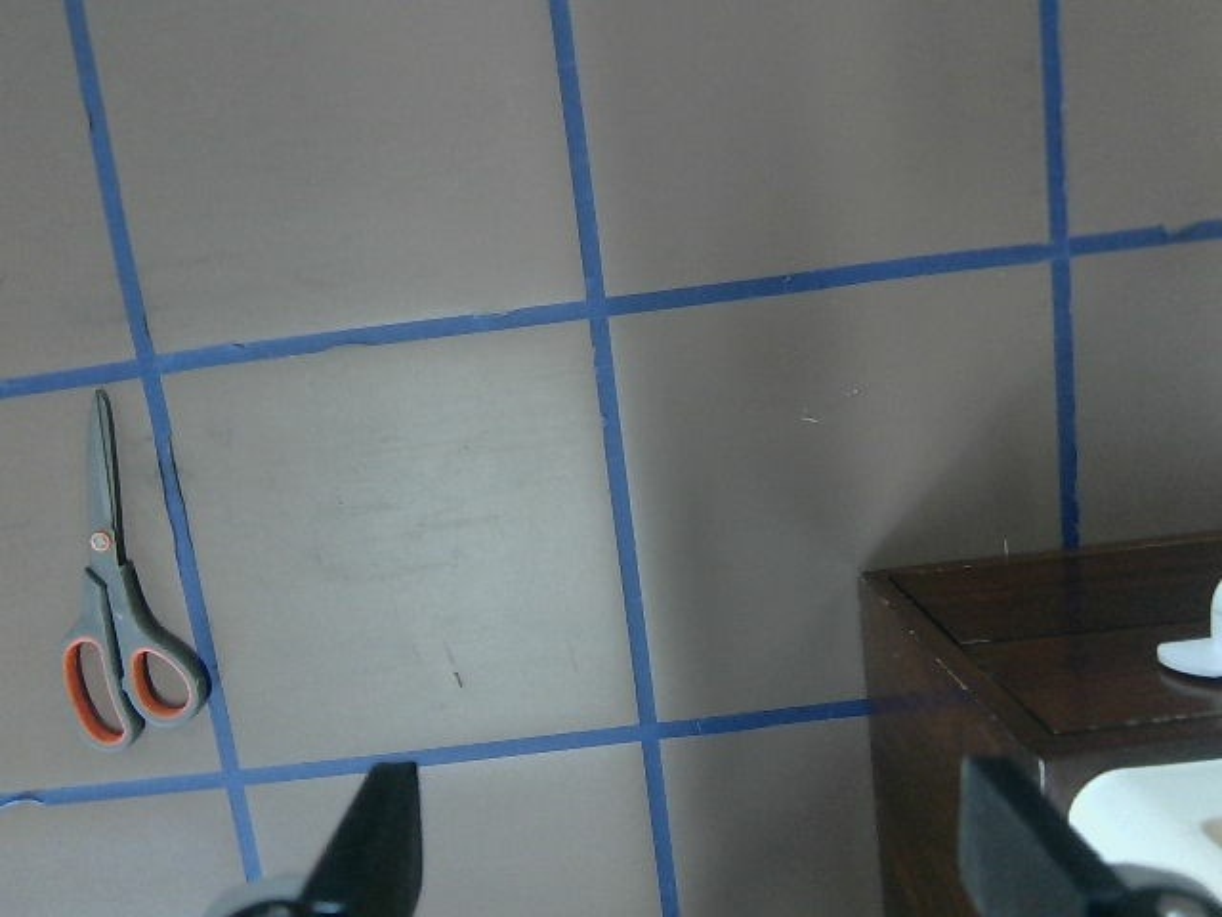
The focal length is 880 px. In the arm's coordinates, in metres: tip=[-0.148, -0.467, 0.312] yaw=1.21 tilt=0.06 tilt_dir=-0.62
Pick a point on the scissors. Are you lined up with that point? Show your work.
Scissors: at (117, 631)
Where the gripper would land: (648, 469)
Error right in the picture ≈ -0.297 m
Error up in the picture ≈ -0.088 m
Picture right, in the arm's axes = (cos(yaw), sin(yaw)) = (cos(1.21), sin(1.21)) = (0.353, 0.936)
Picture up, in the arm's axes = (-sin(yaw), cos(yaw)) = (-0.936, 0.353)
Move = error right × picture right + error up × picture up = -0.297 × (0.353, 0.936) + (-0.088) × (-0.936, 0.353) = (-0.022, -0.309) m
Goal = tip + move = (-0.148, -0.467) + (-0.022, -0.309) = (-0.170, -0.776) m
Length of the move = √((-0.022)² + (-0.309)²) = 0.310 m
Lined up (within 0.02 m)? 0.310 ≥ 0.02, so no
